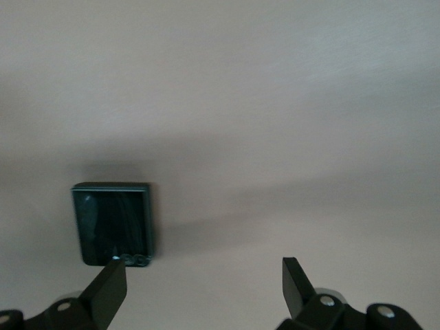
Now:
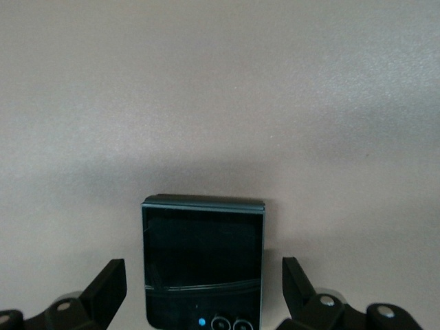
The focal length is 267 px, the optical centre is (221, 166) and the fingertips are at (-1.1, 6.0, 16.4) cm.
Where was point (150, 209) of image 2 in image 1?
[80, 192]
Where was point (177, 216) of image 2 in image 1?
[109, 195]
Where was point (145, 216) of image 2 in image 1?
[76, 198]
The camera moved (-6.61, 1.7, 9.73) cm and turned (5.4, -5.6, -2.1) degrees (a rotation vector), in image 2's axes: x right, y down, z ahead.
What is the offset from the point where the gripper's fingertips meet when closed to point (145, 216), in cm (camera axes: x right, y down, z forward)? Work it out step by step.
Same point in image 1: (76, 198)
Lens distortion: small
Without the rotation = (76, 198) rotated by (-5.4, 5.6, 2.1) degrees = (105, 217)
Disparity in x = 105 − 145 = -40 px
Pixels from centre = 105 − 221 = -116 px
Depth = (focal length × move right − pixels from centre × move ahead) ÷ disparity = (267 × (-6.61) − (-116) × 9.73) ÷ (-40) = (-1764.87 − (-1128.68)) ÷ (-40) = -636.19 ÷ (-40) = 15.9 cm
Right of the camera = (x − centre x) × depth ÷ focal length = (145 − 221) × 15.9 ÷ 267 = -4.5 cm
Down from the camera = (y − centre y) × depth ÷ focal length = (216 − 166) × 15.9 ÷ 267 = 3.0 cm
Offset = (right, down, depth) − fingertips = (-4.5, 3.0, 15.9) − (-1.1, 6.0, 16.4) = (-3.4, -3.0, -0.5) cm
If I closed now, would that point be between the fingertips? no
